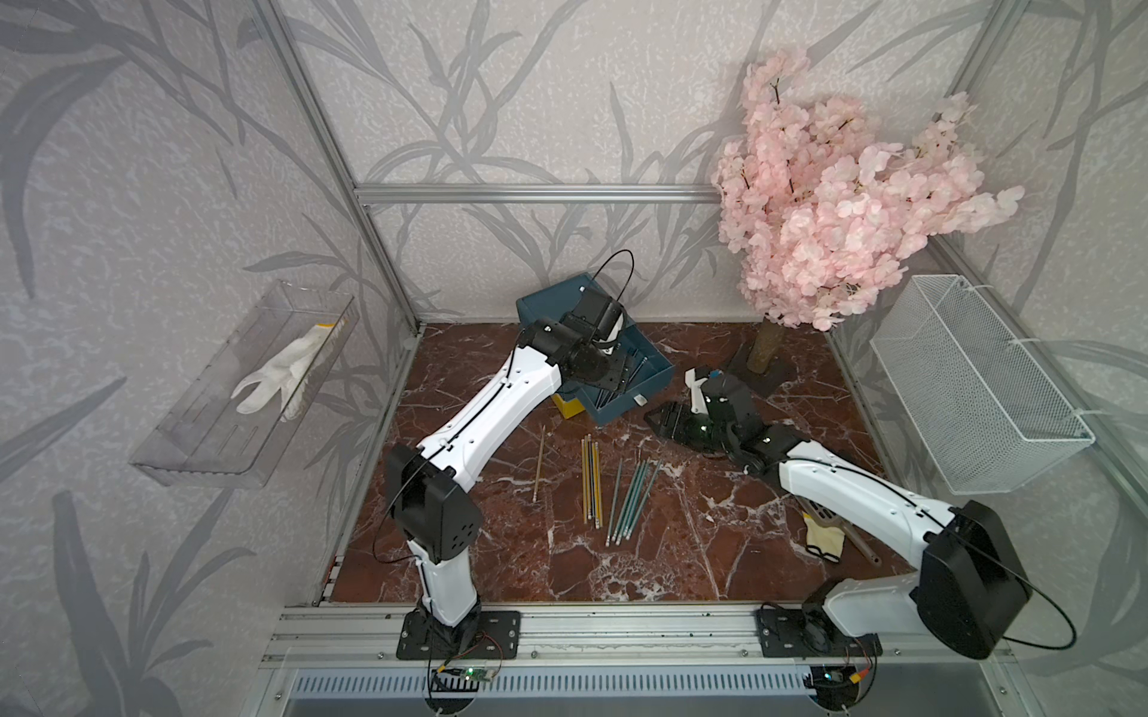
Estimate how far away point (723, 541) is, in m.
0.857
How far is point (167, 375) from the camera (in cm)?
57.4
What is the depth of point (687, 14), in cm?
74.3
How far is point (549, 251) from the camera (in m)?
1.104
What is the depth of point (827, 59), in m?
0.792
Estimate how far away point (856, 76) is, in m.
0.812
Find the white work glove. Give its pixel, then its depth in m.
(290, 374), 0.649 m
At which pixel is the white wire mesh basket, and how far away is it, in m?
(988, 428), 0.629 m
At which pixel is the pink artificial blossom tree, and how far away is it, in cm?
(819, 216), 62.7 cm
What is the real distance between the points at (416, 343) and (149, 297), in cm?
65.9
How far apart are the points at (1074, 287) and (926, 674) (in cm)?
64.1
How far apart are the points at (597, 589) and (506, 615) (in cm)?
16.4
